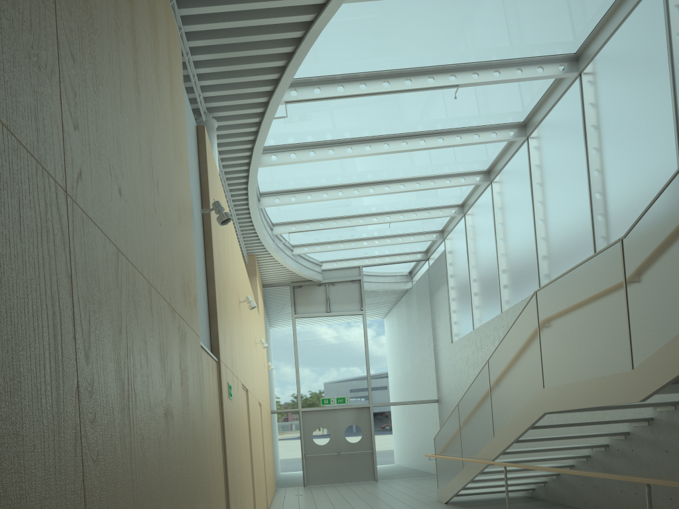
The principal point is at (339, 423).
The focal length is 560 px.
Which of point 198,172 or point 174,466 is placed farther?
point 198,172

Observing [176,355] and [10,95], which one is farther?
[176,355]

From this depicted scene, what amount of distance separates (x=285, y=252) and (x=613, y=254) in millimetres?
10042

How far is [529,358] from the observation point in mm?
6038

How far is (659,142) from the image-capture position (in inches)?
240

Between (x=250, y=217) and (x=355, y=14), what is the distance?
472 centimetres

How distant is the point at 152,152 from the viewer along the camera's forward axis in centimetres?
275

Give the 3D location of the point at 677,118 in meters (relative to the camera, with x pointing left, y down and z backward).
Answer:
(-3.48, -3.13, -5.80)

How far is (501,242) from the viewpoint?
419 inches

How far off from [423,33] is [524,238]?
399 cm

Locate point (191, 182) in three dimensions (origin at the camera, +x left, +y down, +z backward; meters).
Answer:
(1.16, -1.89, -4.43)

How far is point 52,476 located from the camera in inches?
53.8

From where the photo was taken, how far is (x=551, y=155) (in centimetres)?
849

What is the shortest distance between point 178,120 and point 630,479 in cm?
394

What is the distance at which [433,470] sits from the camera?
52.0ft

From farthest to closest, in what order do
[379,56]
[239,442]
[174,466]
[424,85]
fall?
1. [424,85]
2. [379,56]
3. [239,442]
4. [174,466]

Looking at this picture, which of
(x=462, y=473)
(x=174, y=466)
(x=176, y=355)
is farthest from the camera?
(x=462, y=473)

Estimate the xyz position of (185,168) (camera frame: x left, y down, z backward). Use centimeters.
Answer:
(101, -168, -372)

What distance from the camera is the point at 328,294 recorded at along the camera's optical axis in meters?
15.8

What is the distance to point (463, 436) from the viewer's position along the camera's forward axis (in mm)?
8572

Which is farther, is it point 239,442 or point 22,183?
point 239,442

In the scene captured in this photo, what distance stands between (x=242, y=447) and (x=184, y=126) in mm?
3412

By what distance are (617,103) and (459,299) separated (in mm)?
6760
